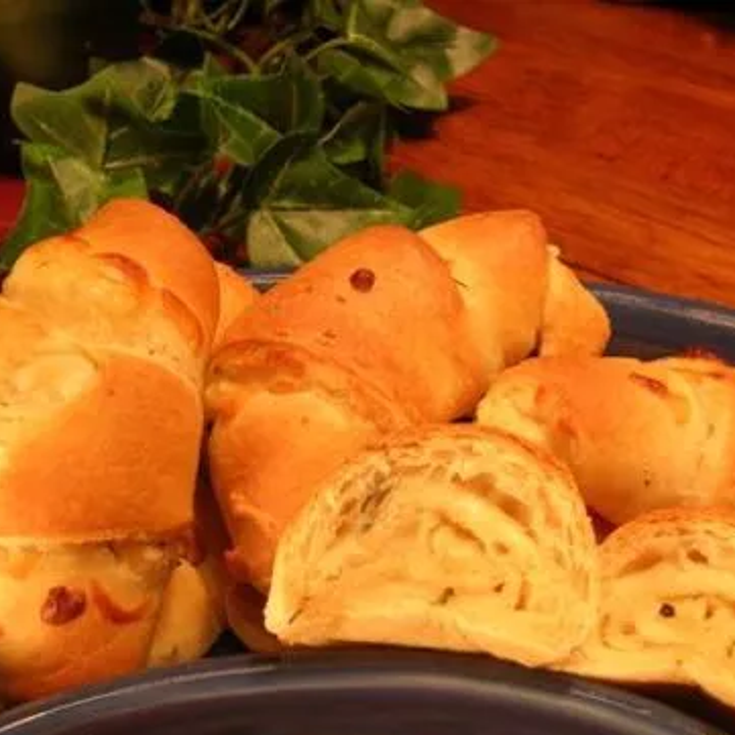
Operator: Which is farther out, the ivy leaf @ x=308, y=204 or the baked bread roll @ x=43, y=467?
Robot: ivy leaf
